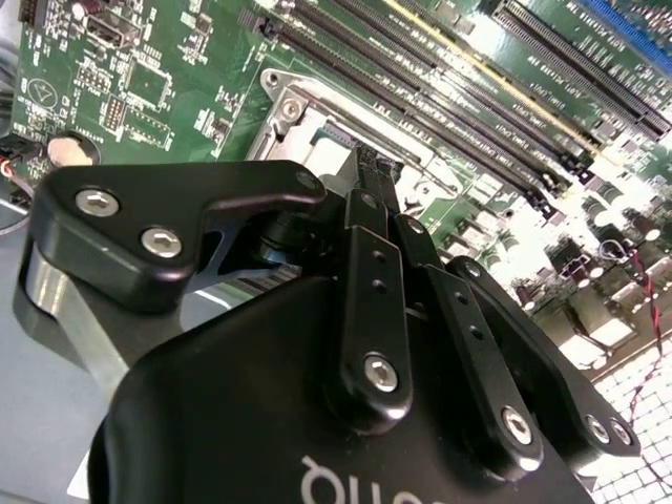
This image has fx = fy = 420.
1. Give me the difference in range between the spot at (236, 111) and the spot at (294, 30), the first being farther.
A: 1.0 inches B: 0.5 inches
A
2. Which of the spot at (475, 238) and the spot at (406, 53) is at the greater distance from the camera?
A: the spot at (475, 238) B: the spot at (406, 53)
A
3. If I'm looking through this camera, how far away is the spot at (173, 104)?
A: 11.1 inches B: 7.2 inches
B
